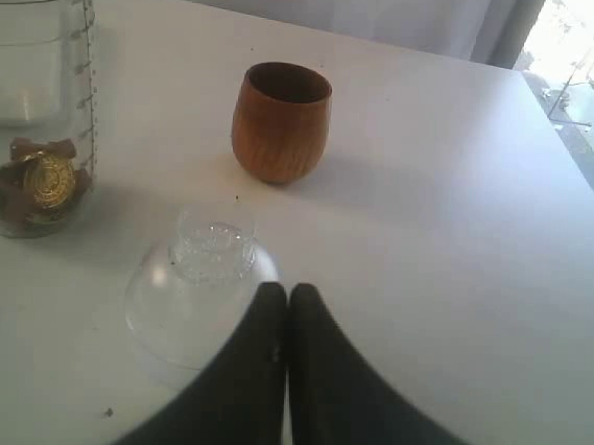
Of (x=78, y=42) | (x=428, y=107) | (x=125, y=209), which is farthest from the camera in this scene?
(x=428, y=107)

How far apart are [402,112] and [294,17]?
28.0 centimetres

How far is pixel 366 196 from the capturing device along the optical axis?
1.412 ft

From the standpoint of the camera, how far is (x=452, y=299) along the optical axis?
35.9 cm

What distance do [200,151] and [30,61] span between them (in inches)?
7.71

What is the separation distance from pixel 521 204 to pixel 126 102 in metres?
0.370

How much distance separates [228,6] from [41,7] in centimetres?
55.3

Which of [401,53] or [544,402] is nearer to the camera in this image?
[544,402]

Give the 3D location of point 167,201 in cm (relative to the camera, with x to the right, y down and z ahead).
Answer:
(-9.6, -1.6, 38.0)

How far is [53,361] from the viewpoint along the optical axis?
0.269 m

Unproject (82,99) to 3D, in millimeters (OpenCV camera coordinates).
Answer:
(-119, -69, 283)

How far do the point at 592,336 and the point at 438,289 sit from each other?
103 millimetres

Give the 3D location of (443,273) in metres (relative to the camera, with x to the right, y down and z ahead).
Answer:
(0.105, 0.036, 0.377)

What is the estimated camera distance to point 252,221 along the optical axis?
1.247ft

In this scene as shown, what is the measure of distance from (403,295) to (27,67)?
0.856ft

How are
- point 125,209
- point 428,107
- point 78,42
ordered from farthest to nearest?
1. point 428,107
2. point 125,209
3. point 78,42

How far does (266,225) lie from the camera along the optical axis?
0.380m

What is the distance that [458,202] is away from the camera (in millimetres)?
450

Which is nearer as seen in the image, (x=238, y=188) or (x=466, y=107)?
(x=238, y=188)

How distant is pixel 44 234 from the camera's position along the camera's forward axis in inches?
12.95

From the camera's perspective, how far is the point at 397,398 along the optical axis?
0.241ft

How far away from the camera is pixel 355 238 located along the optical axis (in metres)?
0.388

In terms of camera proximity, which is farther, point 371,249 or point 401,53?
point 401,53
